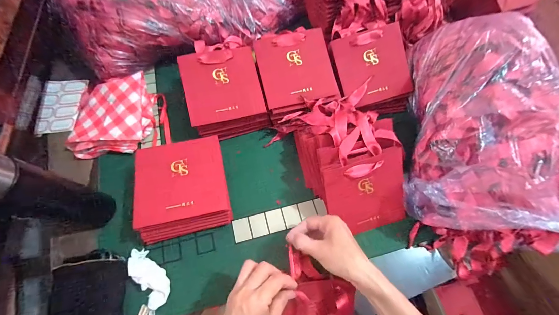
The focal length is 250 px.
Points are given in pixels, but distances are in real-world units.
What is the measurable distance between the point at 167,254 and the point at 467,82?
1.856ft

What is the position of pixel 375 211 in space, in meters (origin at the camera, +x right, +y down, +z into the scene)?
(0.168, 0.094, 0.439)

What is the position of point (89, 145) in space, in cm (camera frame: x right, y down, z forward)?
(-36.3, -2.2, 48.1)

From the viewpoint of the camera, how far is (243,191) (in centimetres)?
48.0

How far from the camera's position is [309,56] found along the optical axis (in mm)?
491

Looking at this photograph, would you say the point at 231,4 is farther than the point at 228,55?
Yes

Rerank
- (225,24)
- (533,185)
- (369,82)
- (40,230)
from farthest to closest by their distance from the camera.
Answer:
1. (225,24)
2. (369,82)
3. (40,230)
4. (533,185)

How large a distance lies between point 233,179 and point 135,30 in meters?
0.351

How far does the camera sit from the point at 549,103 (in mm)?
369

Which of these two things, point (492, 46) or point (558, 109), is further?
point (492, 46)

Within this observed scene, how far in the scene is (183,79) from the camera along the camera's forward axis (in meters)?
0.459

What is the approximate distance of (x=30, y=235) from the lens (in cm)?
37.3

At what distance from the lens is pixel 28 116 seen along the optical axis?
1.369ft

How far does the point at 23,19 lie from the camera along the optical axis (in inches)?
16.78

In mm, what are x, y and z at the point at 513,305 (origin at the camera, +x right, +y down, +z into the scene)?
(620, 391, 667)

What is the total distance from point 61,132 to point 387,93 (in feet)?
2.237

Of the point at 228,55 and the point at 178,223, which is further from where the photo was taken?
the point at 228,55

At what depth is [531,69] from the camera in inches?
15.11

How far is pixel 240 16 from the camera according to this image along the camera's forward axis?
589 millimetres

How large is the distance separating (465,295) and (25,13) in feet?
3.807

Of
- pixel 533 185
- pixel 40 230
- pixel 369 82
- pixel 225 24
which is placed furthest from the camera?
pixel 225 24

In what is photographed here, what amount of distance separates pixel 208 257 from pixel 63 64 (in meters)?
0.569

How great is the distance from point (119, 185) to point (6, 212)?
15.2cm
